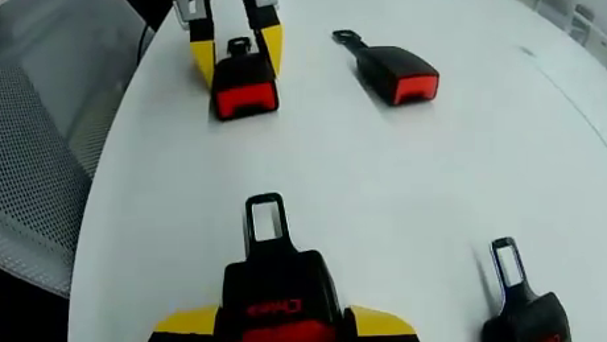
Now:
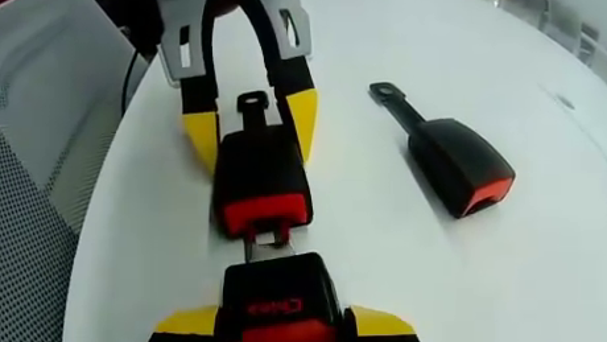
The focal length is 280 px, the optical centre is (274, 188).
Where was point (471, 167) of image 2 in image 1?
[398, 66]
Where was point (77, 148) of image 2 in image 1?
[97, 94]
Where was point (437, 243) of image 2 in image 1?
[375, 120]
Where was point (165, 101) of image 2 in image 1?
[172, 53]
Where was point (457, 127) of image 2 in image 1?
[394, 49]
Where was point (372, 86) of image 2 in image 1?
[335, 32]
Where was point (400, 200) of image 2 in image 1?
[347, 96]
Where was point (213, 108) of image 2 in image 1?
[211, 39]
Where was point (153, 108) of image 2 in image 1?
[163, 58]
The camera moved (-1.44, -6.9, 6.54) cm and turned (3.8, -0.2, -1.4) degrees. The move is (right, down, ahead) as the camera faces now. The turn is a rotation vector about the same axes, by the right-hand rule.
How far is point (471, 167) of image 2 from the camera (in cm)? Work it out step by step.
Match in image 1: (398, 66)
Lens distortion: too large to triangulate
Depth by eye ≈ 13.6 cm
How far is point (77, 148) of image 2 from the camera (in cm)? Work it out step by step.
Match in image 1: (97, 94)
Lens distortion: too large to triangulate
Depth by eye ≈ 26.5 cm
